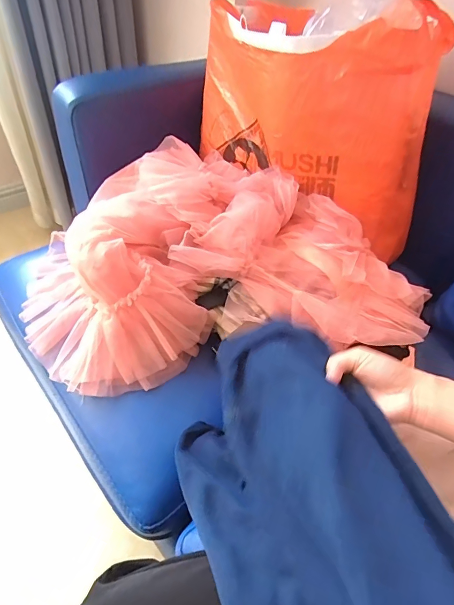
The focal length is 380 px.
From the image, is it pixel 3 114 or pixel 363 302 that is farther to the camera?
pixel 3 114

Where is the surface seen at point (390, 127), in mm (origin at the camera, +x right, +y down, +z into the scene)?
(217, -232, 507)

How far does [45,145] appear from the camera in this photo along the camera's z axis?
113.8 cm

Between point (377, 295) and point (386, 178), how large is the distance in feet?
0.591

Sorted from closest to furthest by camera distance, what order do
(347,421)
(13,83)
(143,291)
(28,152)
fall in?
(347,421) → (143,291) → (13,83) → (28,152)

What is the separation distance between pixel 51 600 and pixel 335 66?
0.939 meters

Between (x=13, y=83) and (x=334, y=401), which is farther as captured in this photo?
(x=13, y=83)

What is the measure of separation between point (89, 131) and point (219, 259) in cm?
35.9

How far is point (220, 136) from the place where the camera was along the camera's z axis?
0.692 meters

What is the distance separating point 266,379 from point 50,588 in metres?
0.620

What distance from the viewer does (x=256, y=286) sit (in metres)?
0.515

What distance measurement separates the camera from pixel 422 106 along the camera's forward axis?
20.81 inches

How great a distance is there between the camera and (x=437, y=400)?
370mm

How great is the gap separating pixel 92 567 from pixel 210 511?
521mm

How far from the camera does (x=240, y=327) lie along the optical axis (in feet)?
1.656

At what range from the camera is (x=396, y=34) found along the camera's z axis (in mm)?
438

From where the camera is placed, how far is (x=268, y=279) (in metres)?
0.511

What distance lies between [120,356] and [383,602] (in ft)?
1.159

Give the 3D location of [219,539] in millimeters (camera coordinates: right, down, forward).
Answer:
(-6, 206, 331)

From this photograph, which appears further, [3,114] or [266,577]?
[3,114]

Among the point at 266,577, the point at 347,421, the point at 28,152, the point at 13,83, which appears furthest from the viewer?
the point at 28,152

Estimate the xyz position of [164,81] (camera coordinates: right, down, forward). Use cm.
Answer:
(-11.5, -40.5, 69.9)

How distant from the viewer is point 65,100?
0.662 meters
